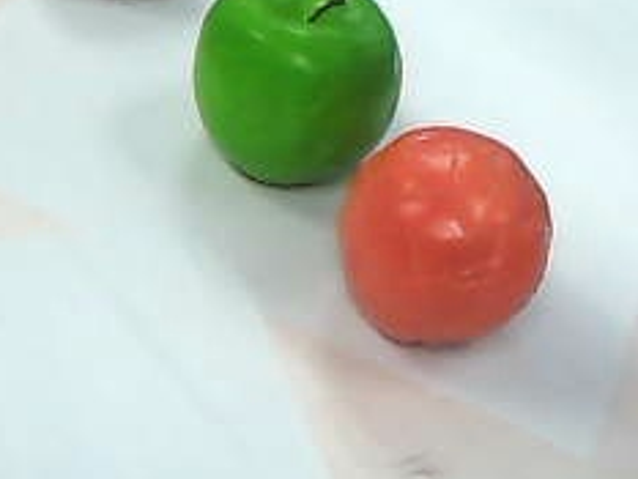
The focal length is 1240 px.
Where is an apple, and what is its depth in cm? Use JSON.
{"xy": [297, 75], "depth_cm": 45.0}
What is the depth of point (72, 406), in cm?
38.9
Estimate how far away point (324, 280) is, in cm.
46.0
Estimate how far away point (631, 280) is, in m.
0.507
